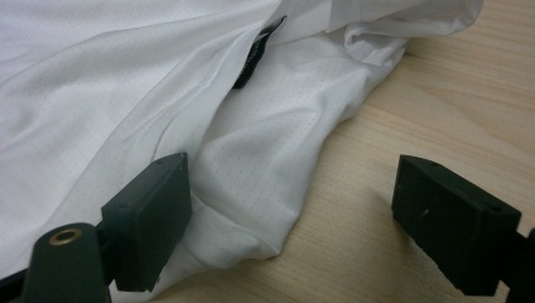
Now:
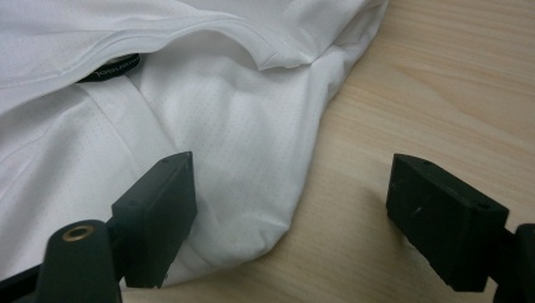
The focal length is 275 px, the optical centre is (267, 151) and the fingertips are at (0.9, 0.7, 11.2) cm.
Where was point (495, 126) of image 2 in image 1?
[528, 152]
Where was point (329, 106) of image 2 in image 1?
[346, 128]
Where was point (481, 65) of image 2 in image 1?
[510, 83]
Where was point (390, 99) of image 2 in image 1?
[415, 121]
